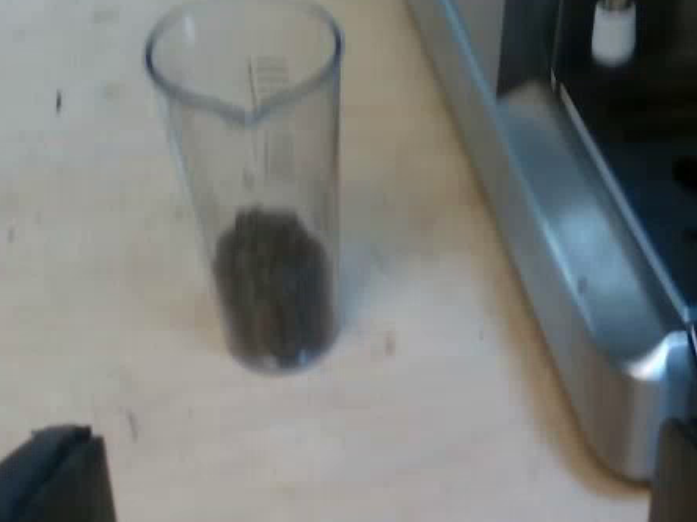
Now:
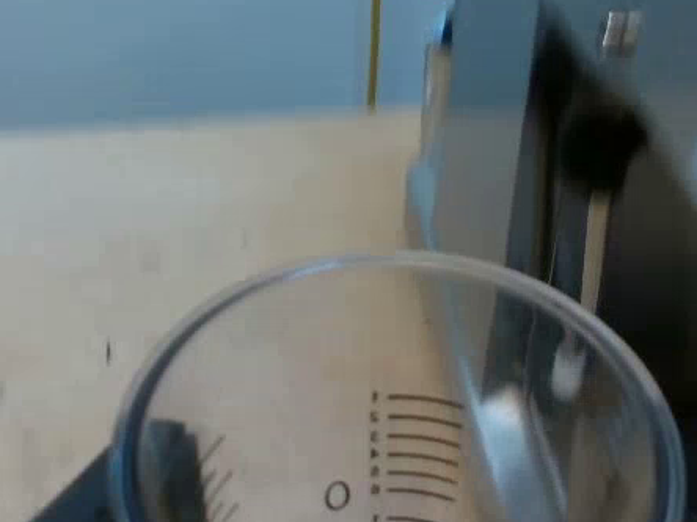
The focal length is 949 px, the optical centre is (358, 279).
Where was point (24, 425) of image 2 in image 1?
out of view
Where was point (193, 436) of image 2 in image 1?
moved
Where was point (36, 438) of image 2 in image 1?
out of view
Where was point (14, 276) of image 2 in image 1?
out of view
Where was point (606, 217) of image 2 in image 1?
out of view
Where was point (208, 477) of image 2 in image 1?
moved
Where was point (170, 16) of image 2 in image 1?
out of view
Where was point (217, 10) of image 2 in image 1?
out of view
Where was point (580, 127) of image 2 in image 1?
out of view
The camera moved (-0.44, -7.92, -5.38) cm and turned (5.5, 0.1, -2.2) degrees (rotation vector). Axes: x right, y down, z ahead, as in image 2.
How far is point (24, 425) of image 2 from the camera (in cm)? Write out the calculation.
In image 1: out of view, so can't triangulate
Depth by eye ≈ 44.8 cm
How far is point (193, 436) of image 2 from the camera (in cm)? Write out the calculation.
In image 1: it moved, so can't triangulate
Depth by eye ≈ 10.7 cm
